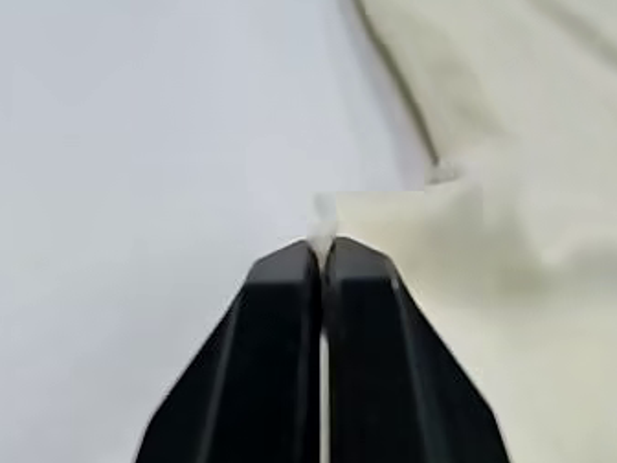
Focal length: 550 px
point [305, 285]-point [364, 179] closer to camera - Point [305, 285].
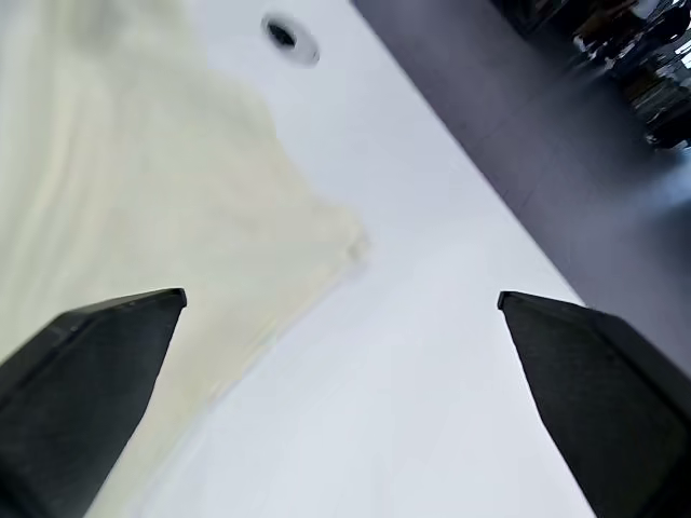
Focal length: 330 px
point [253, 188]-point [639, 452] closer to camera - Point [639, 452].
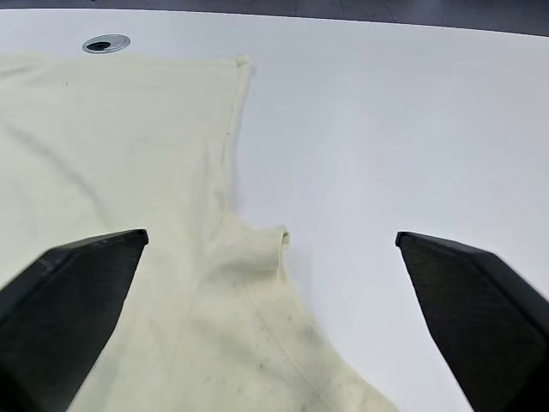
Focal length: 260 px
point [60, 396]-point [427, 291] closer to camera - Point [60, 396].
